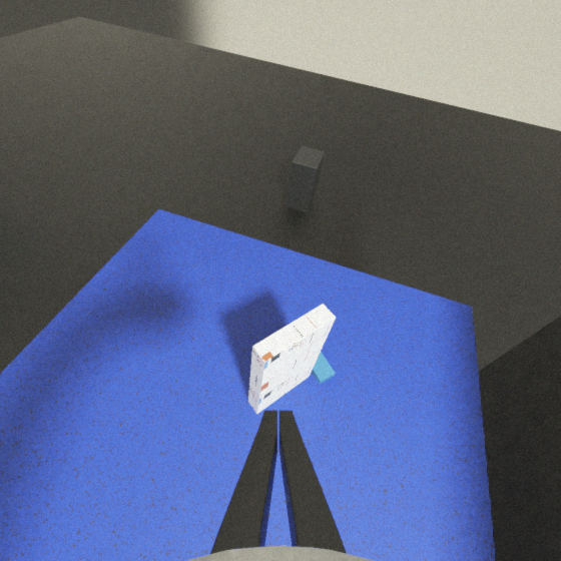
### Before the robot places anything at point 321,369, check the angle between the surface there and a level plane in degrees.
1

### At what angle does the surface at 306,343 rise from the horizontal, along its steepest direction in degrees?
90

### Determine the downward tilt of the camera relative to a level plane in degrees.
51

